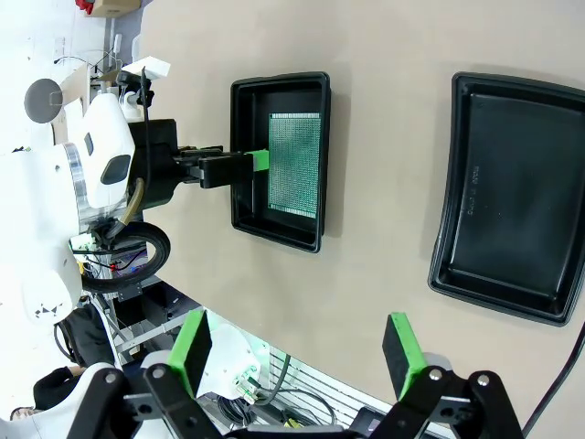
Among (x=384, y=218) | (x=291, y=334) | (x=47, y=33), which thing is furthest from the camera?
(x=47, y=33)

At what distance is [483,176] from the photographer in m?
0.250

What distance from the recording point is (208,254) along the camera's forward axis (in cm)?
53.5

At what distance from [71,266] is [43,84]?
174.2 centimetres

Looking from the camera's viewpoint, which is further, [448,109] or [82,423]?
[448,109]

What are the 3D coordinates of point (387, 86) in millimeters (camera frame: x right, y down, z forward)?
(92, -137, 288)

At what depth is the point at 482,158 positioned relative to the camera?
24.8cm

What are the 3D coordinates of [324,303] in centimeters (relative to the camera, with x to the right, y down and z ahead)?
(4.1, 9.4, 40.0)

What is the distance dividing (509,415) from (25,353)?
133.18 inches

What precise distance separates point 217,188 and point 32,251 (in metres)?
0.309

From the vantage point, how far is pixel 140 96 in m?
0.266

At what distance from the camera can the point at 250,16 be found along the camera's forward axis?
0.367m

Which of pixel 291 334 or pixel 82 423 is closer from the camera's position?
pixel 82 423

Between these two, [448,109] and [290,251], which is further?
[290,251]

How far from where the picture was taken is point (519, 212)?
236 millimetres

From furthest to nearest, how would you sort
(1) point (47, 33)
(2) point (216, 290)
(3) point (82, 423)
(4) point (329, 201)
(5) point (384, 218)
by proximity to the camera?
(1) point (47, 33)
(2) point (216, 290)
(4) point (329, 201)
(5) point (384, 218)
(3) point (82, 423)

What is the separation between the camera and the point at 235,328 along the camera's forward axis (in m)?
0.762

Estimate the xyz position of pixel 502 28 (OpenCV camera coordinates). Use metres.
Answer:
(0.182, -0.173, 0.202)

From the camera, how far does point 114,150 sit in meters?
0.222

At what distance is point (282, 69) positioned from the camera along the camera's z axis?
0.359 meters

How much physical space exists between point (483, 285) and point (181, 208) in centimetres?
48.4

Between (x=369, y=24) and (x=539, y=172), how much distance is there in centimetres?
21.4

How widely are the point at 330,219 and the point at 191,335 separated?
0.860ft
